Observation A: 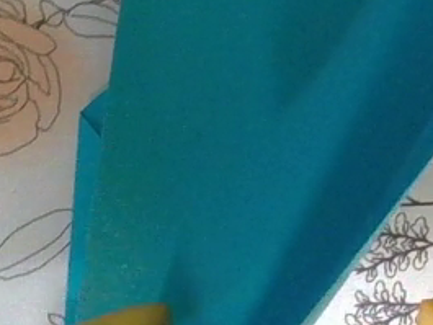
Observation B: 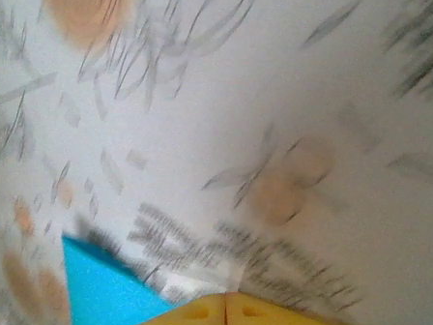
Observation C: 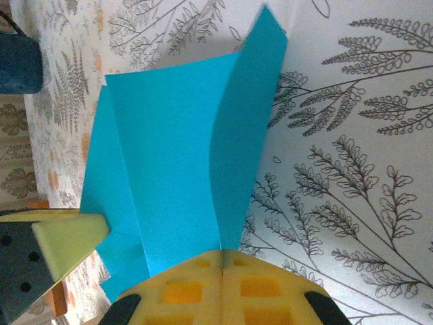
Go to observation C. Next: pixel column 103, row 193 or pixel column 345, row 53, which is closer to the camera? pixel column 345, row 53
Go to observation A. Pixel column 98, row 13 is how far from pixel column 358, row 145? Close to 50mm.
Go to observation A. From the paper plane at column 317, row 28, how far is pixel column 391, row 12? 13mm or so.
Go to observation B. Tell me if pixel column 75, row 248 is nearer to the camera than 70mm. no
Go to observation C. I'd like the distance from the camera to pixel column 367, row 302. Somewhere near 91mm.
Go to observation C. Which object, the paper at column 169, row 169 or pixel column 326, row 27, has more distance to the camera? It would be the paper at column 169, row 169.
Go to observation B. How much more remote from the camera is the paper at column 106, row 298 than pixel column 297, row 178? Close to 57mm.
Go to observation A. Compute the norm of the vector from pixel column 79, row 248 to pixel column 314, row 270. That's roughly 43mm.
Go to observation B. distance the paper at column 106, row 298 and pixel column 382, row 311 I'd say 93mm.
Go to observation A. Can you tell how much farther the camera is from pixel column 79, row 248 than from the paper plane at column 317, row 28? The gap is 20mm.
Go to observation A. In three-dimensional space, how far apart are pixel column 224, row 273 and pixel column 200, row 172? approx 19mm
